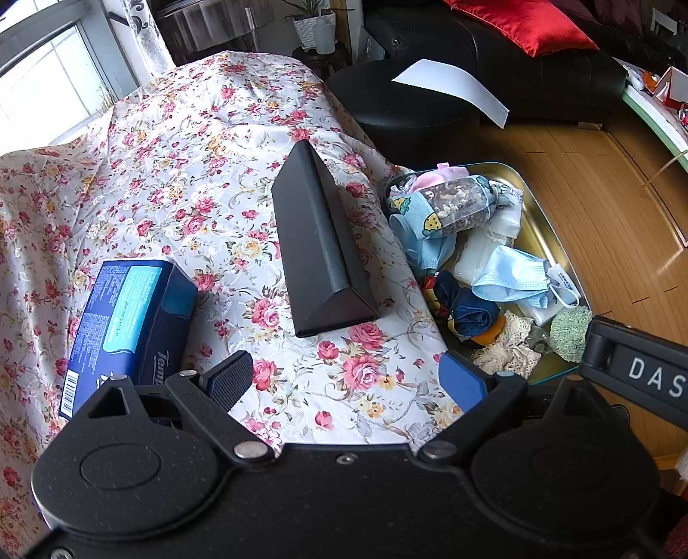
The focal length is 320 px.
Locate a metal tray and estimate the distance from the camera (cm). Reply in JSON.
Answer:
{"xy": [544, 232], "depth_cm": 34.7}

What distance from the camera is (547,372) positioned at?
0.27 meters

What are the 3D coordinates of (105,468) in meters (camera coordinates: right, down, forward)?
(-0.050, 0.039, 0.044)

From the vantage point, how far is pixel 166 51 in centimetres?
55.9

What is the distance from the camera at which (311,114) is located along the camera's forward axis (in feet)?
1.28

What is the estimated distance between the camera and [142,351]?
19.1cm

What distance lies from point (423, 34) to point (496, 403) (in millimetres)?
923

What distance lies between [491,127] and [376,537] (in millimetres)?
1134

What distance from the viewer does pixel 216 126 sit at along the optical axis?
0.39 m

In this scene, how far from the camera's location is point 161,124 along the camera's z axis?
0.43 m

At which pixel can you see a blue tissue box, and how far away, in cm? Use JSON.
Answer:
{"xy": [129, 318], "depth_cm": 19.7}

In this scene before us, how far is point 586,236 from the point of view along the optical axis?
0.69m

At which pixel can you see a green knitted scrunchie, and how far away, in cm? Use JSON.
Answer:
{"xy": [570, 331], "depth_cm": 25.6}

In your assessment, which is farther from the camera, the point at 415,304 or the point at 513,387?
the point at 415,304

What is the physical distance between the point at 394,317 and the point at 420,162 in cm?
43.9

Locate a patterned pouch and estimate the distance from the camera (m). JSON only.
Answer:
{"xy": [456, 206], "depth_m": 0.304}

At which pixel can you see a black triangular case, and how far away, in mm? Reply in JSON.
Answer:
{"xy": [318, 245], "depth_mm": 211}

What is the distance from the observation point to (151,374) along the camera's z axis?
19.7 centimetres

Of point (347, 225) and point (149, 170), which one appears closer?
point (347, 225)

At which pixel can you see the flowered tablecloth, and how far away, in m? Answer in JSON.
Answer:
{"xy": [172, 172], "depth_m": 0.361}

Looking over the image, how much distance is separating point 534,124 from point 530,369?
3.464ft

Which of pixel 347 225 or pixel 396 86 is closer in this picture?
pixel 347 225

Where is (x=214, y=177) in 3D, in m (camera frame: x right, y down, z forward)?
(-0.156, -0.121, 0.343)
